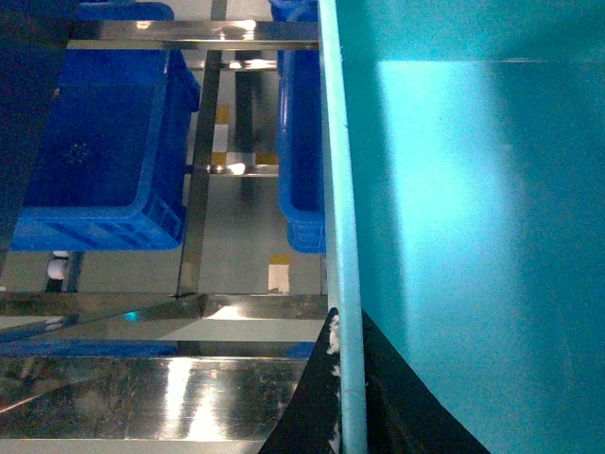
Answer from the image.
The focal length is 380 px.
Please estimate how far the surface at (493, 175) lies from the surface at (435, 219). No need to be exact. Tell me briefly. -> Around 4 centimeters, point to point.
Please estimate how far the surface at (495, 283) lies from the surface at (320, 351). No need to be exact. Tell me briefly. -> Around 13 centimeters, point to point.
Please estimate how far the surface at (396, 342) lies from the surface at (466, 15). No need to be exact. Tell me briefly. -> Around 16 centimeters, point to point.
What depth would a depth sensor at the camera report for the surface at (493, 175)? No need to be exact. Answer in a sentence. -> It's about 19 centimeters away.
